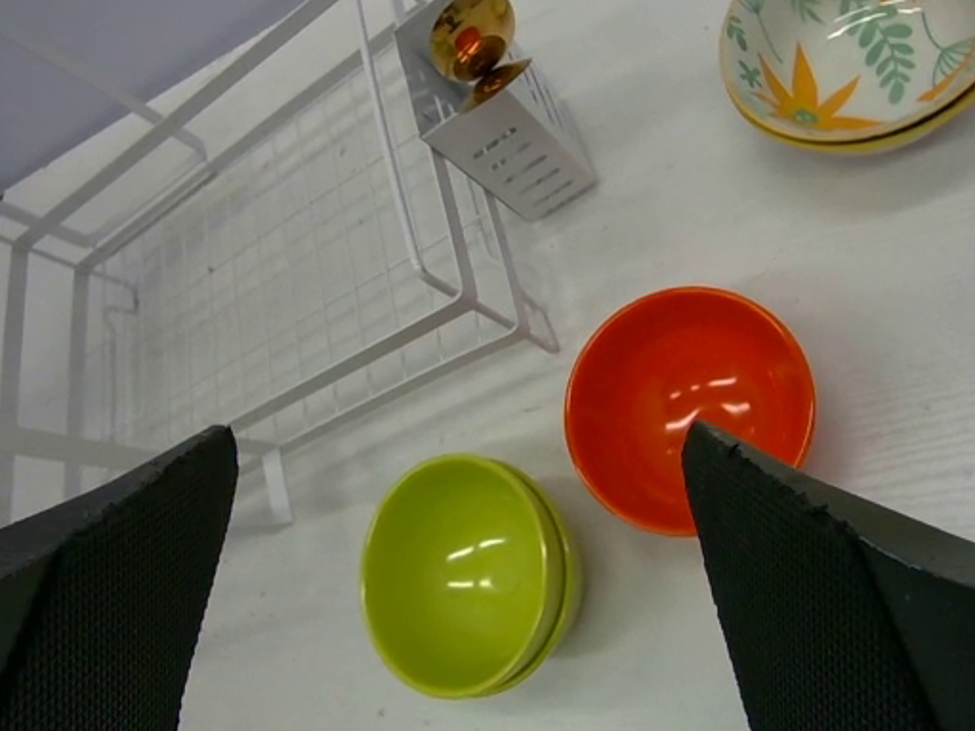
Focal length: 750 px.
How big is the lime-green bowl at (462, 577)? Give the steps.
True size ≈ 11.0 cm
Edges: (462, 455), (462, 697)
Size in pixels = 697 - 455 = 242 px
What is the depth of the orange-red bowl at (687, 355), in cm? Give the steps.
True size ≈ 11.1 cm
Edges: (578, 473), (791, 334)
Size in pixels = sqrt((791 - 578)^2 + (473 - 334)^2) = 254 px
Distance from the camera = focal length * true size / size in pixels = 750 * 11.1 / 254 = 32.8 cm
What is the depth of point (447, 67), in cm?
32.0
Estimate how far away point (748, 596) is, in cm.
11.5
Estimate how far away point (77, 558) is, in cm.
8.7
